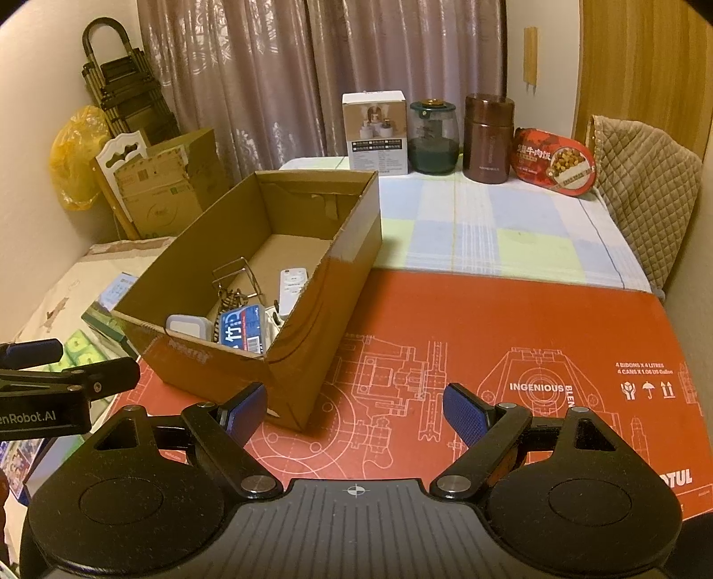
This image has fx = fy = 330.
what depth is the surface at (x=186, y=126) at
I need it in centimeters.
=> ~159.4 cm
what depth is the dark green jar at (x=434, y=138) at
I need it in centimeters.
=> ~64.7 cm
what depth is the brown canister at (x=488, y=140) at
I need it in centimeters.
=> ~60.2 cm
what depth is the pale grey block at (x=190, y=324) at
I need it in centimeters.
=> ~36.8 cm
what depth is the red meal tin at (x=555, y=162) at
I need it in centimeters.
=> ~59.5 cm
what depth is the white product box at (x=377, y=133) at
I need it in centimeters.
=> ~64.4 cm
